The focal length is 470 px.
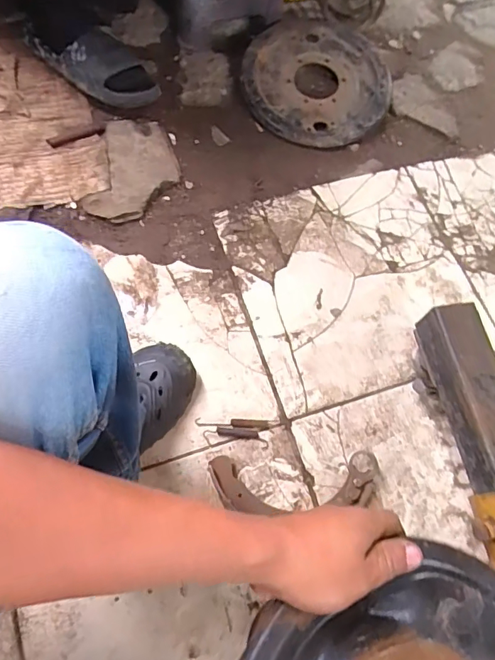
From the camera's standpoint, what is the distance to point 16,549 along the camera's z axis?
0.23m

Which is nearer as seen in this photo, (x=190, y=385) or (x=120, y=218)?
(x=190, y=385)

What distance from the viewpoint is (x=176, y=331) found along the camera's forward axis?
2.424ft

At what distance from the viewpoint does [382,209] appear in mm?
874

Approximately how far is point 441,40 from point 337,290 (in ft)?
2.21

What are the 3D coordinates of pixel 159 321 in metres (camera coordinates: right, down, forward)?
(-0.139, -0.013, 0.745)

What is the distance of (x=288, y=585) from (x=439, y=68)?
1.07 metres

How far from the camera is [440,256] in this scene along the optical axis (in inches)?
33.35

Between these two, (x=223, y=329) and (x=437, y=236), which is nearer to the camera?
(x=223, y=329)

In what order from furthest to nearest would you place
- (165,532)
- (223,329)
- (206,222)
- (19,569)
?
(206,222)
(223,329)
(165,532)
(19,569)

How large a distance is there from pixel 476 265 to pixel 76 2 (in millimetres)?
828

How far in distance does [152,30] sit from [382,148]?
0.52 metres

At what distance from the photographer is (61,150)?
829 millimetres

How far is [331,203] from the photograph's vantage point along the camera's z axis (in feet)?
2.84

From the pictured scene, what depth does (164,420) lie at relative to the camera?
2.151ft

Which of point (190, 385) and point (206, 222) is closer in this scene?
point (190, 385)

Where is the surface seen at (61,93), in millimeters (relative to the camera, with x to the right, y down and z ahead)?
(-342, -434, 869)

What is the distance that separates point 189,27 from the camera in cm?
91.9

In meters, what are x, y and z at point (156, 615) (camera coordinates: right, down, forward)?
(-0.113, 0.356, 0.591)

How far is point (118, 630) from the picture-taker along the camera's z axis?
0.58 m

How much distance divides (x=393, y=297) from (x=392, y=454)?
0.861 ft

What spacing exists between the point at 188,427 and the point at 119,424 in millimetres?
222

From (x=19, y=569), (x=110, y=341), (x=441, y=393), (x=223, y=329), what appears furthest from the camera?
(x=223, y=329)
